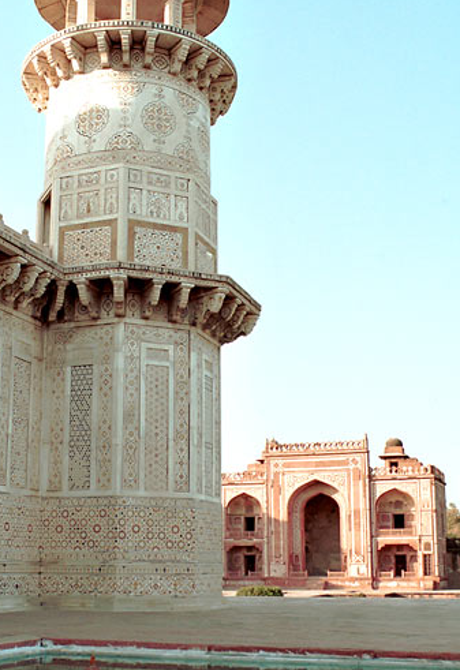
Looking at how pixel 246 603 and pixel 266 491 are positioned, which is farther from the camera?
pixel 266 491

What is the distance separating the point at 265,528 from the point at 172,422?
27807 millimetres

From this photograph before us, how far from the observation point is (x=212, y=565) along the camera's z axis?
1289 cm

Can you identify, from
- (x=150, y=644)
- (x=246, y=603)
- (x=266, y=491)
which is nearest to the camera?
(x=150, y=644)

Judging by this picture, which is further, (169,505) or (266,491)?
(266,491)

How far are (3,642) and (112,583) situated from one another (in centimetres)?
551

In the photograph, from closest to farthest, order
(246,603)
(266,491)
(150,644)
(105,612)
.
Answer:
(150,644) → (105,612) → (246,603) → (266,491)

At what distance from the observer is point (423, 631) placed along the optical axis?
8713 mm

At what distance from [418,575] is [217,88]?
2991 centimetres

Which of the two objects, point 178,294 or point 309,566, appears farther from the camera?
point 309,566

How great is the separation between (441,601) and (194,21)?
40.3ft

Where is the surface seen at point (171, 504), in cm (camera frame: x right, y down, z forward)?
(-87, 251, 1237)

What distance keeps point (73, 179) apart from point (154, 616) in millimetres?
7098

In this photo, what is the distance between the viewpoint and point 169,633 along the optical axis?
761 centimetres

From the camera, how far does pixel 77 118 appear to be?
14.2 m

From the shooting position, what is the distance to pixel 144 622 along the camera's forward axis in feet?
30.0

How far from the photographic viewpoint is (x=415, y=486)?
40.0m

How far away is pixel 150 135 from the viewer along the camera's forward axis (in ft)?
45.8

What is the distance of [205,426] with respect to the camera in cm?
1328

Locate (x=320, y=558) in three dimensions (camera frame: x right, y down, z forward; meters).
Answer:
(4.59, 11.41, 42.55)

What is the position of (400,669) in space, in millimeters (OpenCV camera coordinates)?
(1230, 2408, 5980)

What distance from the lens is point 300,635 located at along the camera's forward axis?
781 centimetres

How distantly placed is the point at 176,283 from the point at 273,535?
2827cm
